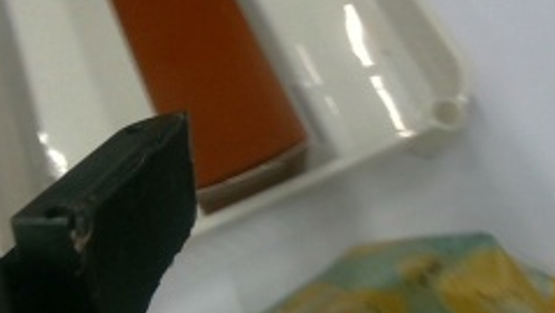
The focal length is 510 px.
What's the depth of point 198,267 in this frame? Answer in centimeters. Answer: 23.1
camera to point 465,31 distance pls
Answer in centimeters. Answer: 27.6
please estimate depth for point 453,17
Answer in centimeters. Answer: 27.9
Say how far point 168,54 is from point 231,195. Answer in centimeters. Answer: 6.1
camera to point 231,195 distance pls
Answer in centimeters. Answer: 19.7
What is the distance between the camera and point 168,54? Answer in centimeters. Answer: 20.3
